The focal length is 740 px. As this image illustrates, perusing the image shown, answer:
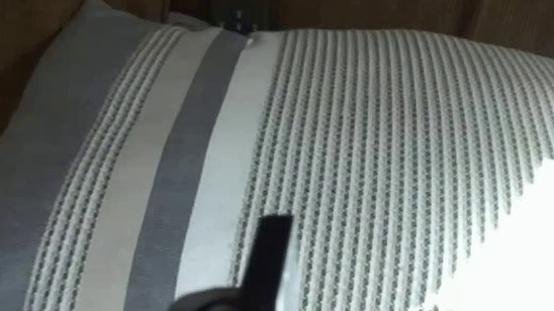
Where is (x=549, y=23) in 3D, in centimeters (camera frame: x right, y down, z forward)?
(21.6, -10.5, 57.1)

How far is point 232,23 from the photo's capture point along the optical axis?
597 millimetres

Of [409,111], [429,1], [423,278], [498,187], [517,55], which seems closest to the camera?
[423,278]

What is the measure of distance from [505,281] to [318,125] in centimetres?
13.5

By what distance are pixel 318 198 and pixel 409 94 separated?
11.5 centimetres

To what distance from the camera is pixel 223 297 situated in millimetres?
121

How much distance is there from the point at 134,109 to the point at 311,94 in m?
0.103

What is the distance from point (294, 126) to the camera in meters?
0.409

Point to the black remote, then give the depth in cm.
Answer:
[242, 8], 59.3 cm

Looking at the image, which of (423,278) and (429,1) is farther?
(429,1)

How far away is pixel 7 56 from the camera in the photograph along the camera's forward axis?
615mm

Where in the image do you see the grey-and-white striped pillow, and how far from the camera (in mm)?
(369, 152), 390 mm

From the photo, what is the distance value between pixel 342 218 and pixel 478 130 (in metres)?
0.111

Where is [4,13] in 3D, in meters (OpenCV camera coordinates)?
(-0.210, -0.110, 0.605)

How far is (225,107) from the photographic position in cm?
43.1

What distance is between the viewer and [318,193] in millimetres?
365

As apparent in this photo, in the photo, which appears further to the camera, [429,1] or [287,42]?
[429,1]

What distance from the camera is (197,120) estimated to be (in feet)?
1.375

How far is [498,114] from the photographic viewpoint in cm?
42.6
